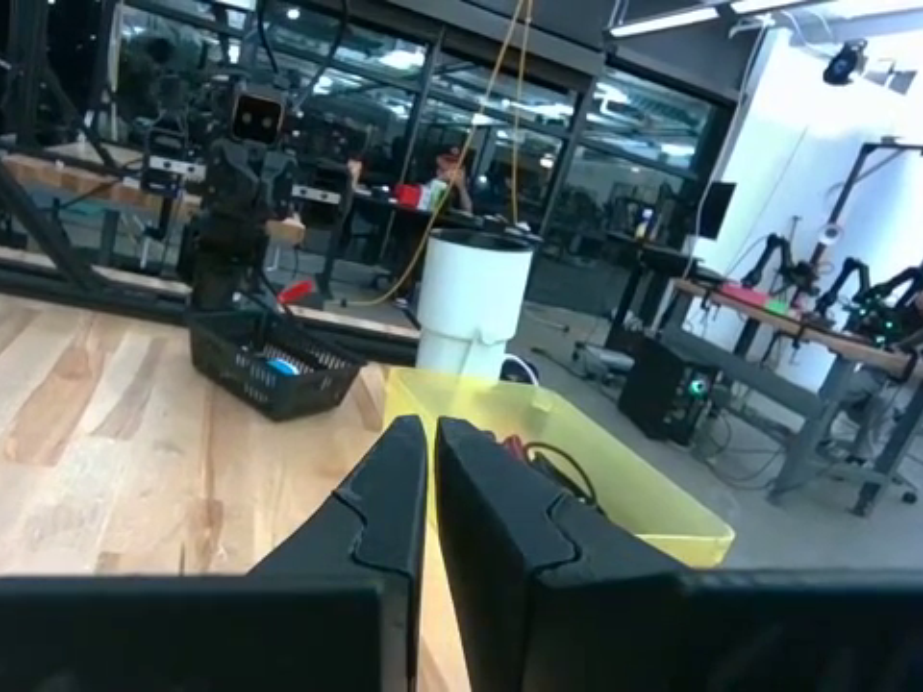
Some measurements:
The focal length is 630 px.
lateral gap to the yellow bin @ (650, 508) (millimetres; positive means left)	-198
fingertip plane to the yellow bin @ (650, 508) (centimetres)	31.8
